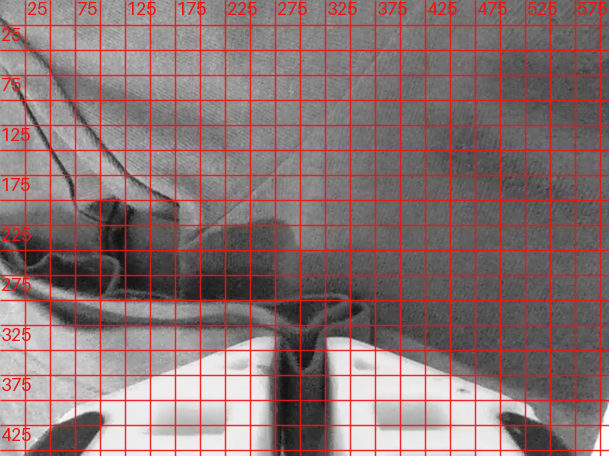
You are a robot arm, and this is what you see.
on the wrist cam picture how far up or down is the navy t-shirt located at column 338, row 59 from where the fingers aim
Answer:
Up 5.1 cm.
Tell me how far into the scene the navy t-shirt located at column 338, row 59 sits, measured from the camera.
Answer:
9.6 cm.
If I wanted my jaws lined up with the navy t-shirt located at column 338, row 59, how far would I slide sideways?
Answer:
Right 0.7 cm.
